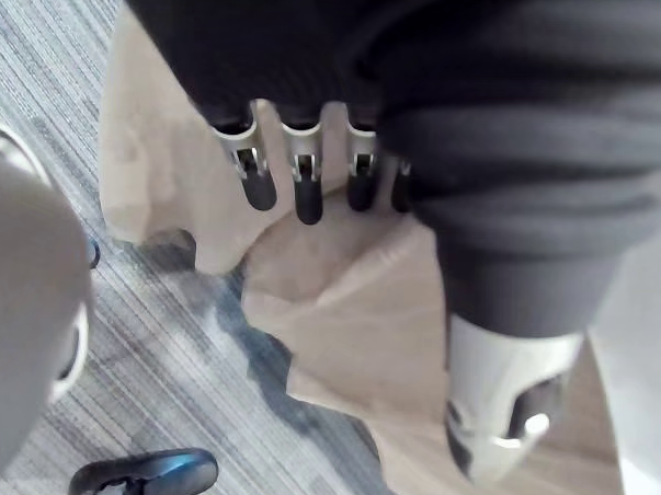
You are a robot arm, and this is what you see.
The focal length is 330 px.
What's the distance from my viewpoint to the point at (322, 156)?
0.151 m
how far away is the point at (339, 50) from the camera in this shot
0.059 m
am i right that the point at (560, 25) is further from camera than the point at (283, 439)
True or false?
false
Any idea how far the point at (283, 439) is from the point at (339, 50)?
0.688 m
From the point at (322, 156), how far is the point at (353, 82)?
0.087 m
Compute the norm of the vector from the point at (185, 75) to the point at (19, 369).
0.117 m
